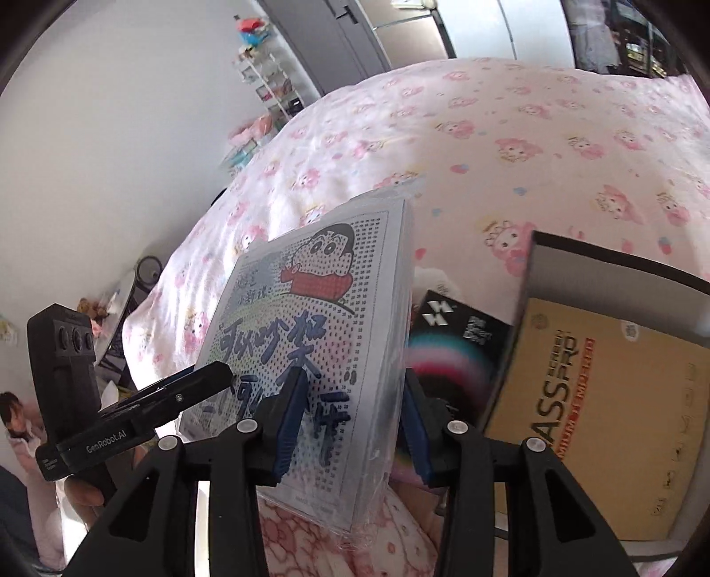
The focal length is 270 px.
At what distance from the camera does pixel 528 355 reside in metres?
0.22

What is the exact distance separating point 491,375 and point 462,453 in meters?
0.20

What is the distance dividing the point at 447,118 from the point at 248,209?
1.698ft

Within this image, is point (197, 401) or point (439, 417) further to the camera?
point (197, 401)

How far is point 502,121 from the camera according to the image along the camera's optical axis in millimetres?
413

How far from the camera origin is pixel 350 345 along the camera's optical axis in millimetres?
122

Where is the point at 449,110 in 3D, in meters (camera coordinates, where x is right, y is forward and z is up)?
(0.233, 0.502, 0.457)

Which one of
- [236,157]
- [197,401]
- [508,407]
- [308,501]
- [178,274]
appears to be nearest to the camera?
[308,501]

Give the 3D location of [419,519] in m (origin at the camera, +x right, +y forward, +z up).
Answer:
(0.068, 0.206, -0.217)

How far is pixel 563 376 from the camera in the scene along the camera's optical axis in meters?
0.19

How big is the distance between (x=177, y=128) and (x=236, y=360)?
213.1 centimetres

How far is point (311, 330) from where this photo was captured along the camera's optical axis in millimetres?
136

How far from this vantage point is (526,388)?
8.15 inches

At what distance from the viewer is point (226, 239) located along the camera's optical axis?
57.3 cm

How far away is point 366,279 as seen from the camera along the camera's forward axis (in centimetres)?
13.1

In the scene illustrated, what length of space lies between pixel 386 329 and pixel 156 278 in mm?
1893

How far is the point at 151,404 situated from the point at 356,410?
0.11 metres

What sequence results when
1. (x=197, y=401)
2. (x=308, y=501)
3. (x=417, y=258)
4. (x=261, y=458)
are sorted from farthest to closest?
1. (x=417, y=258)
2. (x=197, y=401)
3. (x=308, y=501)
4. (x=261, y=458)

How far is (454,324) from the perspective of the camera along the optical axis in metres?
0.26

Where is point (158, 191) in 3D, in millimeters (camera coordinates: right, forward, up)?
(-1347, 1443, 776)

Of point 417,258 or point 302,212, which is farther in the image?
point 302,212

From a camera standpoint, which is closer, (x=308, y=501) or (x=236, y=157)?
(x=308, y=501)

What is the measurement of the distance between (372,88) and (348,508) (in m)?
1.14
